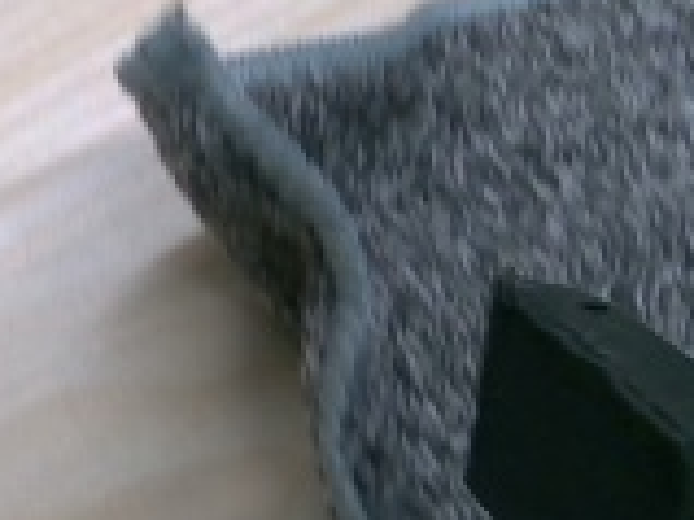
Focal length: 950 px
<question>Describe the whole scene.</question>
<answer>A grey, speckled piece of fabric with a blue-grey stitched border lies on a pale, wood-like surface. One of its edges is raised and casts a soft shadow. A dark, angular object, probably part of the gripper, comes in from the lower right.</answer>
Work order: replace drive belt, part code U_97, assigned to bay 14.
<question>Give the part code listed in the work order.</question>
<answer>U_97</answer>
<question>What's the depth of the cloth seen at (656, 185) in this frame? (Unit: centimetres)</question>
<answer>18.8cm</answer>
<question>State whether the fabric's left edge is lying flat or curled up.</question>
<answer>The fabric's left edge is curled up.</answer>
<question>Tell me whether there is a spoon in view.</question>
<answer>No, there is no spoon in view.</answer>
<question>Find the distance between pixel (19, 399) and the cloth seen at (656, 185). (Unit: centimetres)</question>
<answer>12.0cm</answer>
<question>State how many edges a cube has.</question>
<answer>A cube has 12 edges.</answer>
